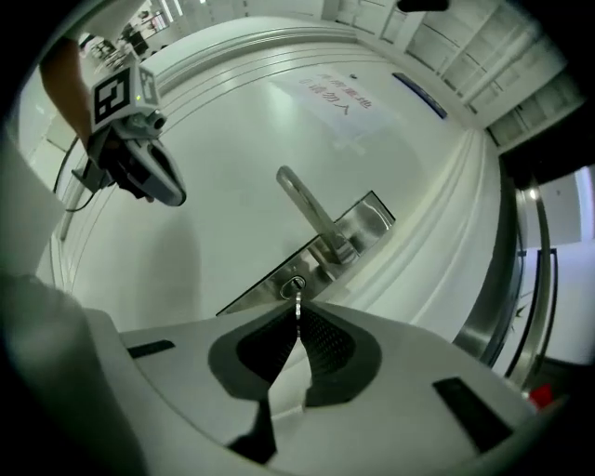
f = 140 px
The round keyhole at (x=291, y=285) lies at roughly 7.5 in from the camera.
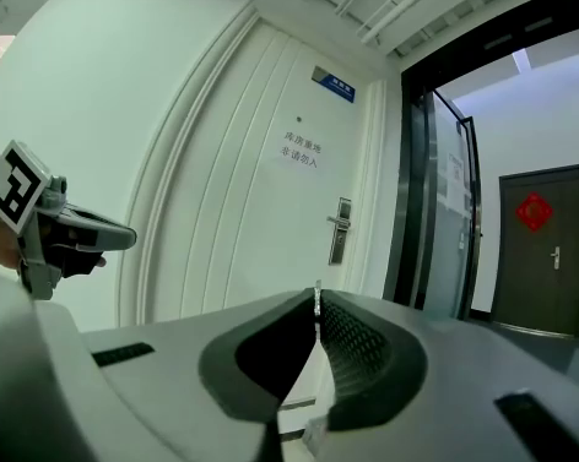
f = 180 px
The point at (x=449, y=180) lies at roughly 37.5 in from the camera.
